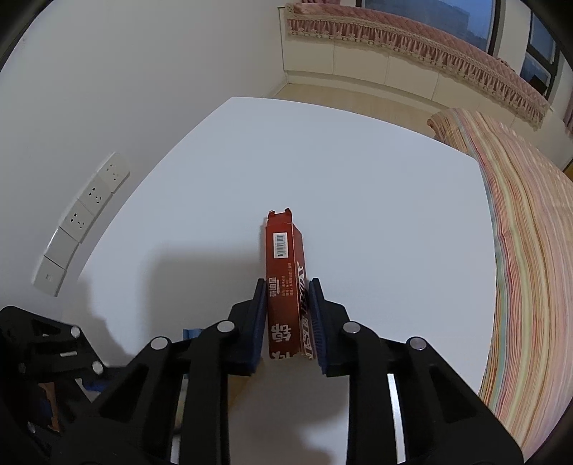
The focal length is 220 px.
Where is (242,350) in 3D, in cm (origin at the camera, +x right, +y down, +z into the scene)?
(-1.6, 4.2, 7.0)

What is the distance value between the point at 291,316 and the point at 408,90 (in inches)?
60.60

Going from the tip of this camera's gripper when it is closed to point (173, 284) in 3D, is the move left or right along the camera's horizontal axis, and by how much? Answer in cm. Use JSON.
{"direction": "left", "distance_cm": 7.9}

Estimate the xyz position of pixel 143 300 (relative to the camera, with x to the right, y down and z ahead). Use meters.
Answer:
(-0.103, 0.050, 0.129)

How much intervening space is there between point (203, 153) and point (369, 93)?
1454 mm

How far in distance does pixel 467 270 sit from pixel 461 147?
0.480 meters

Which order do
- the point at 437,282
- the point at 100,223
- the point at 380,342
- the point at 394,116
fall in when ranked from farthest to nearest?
the point at 394,116
the point at 100,223
the point at 437,282
the point at 380,342

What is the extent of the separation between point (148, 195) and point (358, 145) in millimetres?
208

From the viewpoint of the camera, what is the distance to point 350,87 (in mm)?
1209

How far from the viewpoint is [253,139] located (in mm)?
207

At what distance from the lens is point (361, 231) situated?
0.146m

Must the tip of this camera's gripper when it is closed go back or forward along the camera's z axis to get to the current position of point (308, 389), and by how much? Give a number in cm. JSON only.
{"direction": "back", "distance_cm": 3.1}

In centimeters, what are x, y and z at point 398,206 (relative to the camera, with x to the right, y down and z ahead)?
(8.7, -1.9, 15.5)

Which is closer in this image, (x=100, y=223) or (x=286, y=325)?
(x=286, y=325)

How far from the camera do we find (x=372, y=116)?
1057 millimetres

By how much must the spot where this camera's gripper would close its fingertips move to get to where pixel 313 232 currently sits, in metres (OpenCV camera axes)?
(0.017, -0.036, 0.019)

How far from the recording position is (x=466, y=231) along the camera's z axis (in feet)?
0.454

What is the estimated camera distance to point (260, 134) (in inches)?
8.30

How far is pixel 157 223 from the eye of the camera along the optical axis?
163mm

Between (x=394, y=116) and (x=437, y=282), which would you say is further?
(x=394, y=116)

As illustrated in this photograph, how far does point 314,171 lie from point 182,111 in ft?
2.277

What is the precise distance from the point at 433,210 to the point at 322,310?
130 millimetres

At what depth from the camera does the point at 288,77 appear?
1288 millimetres

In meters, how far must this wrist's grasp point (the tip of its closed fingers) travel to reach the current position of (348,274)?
0.039

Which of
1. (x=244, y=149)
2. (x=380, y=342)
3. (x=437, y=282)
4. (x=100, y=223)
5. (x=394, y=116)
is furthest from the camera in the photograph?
(x=394, y=116)

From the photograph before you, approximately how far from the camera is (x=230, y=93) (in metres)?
0.834

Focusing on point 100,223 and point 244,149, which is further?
point 100,223
